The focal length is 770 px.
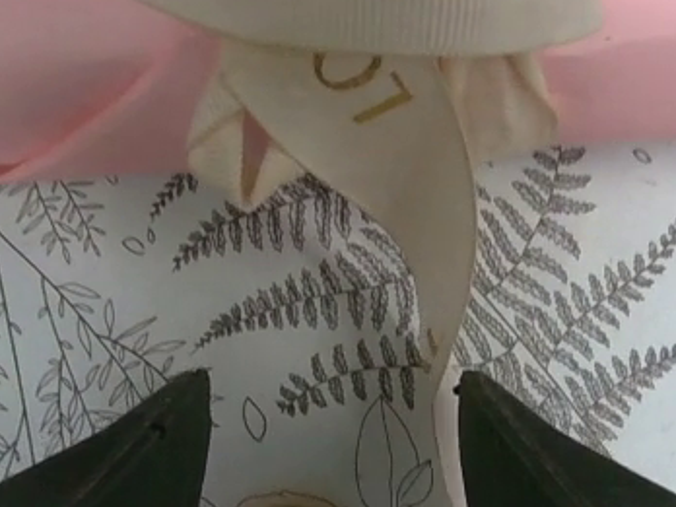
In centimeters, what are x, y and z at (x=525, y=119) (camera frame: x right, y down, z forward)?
(3.1, -2.2, 12.7)

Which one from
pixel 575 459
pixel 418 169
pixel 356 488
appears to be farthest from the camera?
pixel 356 488

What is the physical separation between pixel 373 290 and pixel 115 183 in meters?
0.061

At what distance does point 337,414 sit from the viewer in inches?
6.45

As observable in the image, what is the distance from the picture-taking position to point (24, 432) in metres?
0.164

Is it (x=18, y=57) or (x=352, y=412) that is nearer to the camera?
(x=18, y=57)

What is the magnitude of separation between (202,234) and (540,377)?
0.080m

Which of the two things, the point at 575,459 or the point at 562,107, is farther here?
the point at 562,107

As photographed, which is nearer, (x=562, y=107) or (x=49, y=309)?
(x=562, y=107)

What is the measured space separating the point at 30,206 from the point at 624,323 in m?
0.133

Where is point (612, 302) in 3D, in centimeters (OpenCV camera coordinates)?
(6.0, 1.1, 16.6)

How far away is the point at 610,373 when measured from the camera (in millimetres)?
164

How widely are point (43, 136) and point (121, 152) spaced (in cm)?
1.4

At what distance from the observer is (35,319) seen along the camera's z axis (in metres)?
0.166

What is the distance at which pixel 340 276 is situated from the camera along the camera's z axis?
167 millimetres

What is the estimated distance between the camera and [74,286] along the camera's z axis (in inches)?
6.56

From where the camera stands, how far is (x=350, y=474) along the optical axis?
16.2 centimetres

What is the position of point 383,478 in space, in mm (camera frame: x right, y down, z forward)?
(10, 49, 162)

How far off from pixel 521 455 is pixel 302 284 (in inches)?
3.05

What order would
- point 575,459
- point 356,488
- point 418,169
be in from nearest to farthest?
1. point 575,459
2. point 418,169
3. point 356,488

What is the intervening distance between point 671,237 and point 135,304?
0.118 meters

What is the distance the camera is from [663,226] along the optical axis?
0.167m

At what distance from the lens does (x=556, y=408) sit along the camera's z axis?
0.164m
